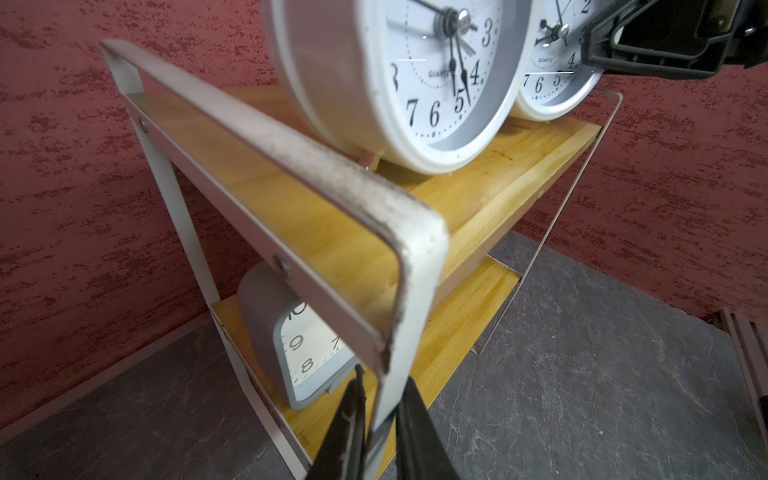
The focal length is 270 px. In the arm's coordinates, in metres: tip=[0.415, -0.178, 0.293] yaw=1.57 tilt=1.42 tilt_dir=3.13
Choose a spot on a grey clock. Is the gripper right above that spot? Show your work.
Grey clock: at (307, 353)
Going straight down, the gripper lands at: (381, 390)
Offset right in the picture ≈ -0.042 m
Offset up in the picture ≈ 0.053 m
Picture right, in the arm's axes = (cos(yaw), sin(yaw)) = (cos(1.57), sin(1.57)) = (0.001, 1.000)
Picture up, in the arm's axes = (-sin(yaw), cos(yaw)) = (-1.000, 0.001)
Move = offset right · picture right + offset up · picture up = -0.042 · (0.001, 1.000) + 0.053 · (-1.000, 0.001) = (-0.053, -0.042) m
Goal = tip + move = (0.415, -0.178) + (-0.053, -0.042) = (0.362, -0.220) m
Distance to move = √((-0.053)² + (-0.042)²) = 0.068 m
Lined up (within 0.02 m)? 0.068 ≥ 0.02, so no
